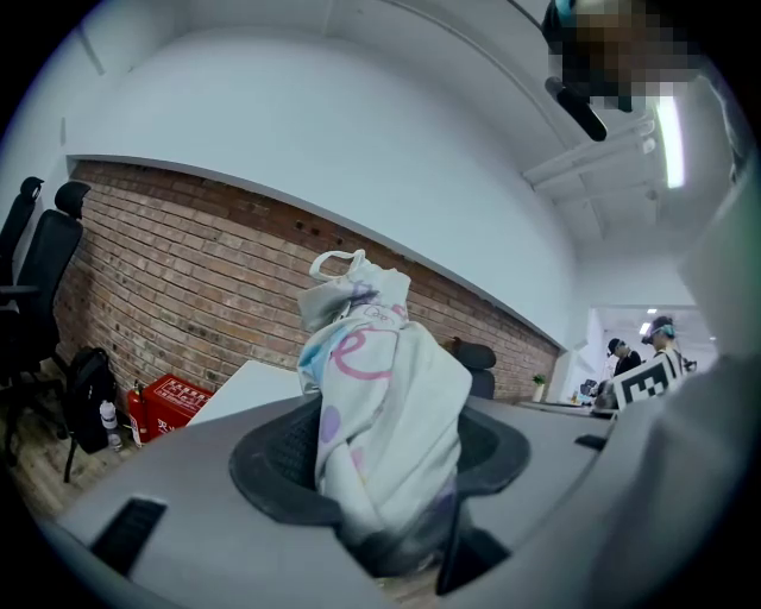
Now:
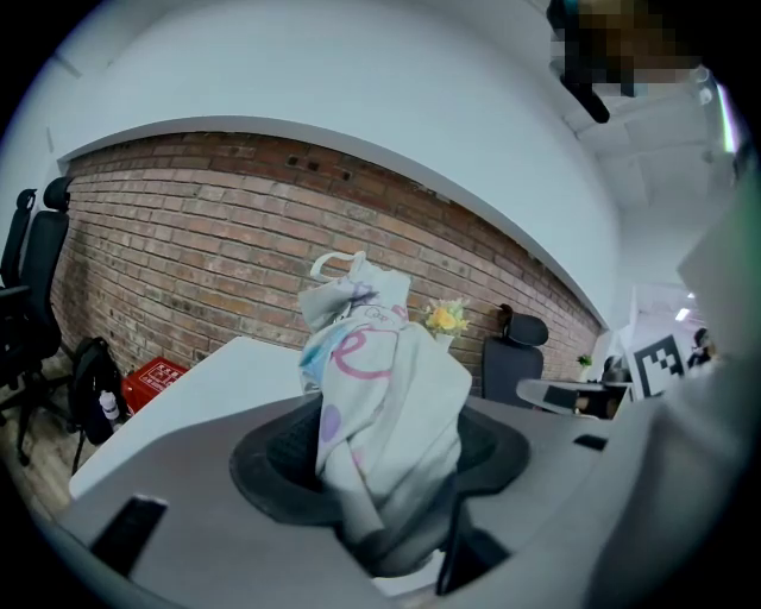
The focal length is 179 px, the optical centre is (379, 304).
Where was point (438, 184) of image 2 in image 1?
[405, 252]
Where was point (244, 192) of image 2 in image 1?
[260, 245]
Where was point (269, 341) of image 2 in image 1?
[274, 365]
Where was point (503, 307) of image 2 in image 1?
[456, 339]
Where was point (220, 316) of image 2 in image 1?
[234, 343]
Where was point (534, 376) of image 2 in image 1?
[486, 393]
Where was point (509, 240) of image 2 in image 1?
[462, 287]
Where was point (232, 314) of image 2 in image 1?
[245, 342]
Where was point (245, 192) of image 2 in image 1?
[261, 245]
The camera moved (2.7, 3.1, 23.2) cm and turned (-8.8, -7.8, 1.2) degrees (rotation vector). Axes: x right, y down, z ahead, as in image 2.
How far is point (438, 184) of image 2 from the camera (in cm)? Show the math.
Same point in image 1: (405, 252)
Lens distortion: too large to triangulate
Depth ≈ 53.2 cm
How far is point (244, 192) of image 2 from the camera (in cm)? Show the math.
Same point in image 1: (260, 245)
Lens distortion: too large to triangulate
Depth ≈ 46.8 cm
